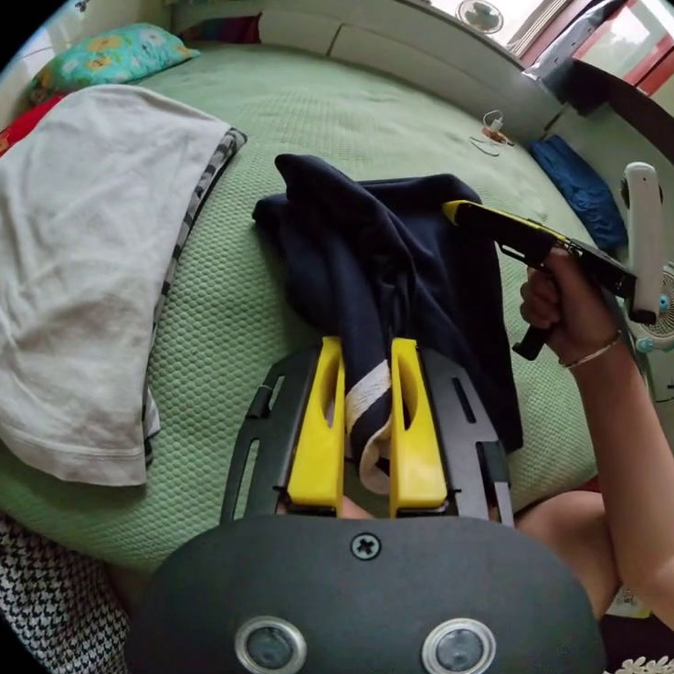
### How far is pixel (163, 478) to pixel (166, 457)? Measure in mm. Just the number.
18

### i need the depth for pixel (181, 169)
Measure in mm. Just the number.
204

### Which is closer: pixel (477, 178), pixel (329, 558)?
pixel (329, 558)

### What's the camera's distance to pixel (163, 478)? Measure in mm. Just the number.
163

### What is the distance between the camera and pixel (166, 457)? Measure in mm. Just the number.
171

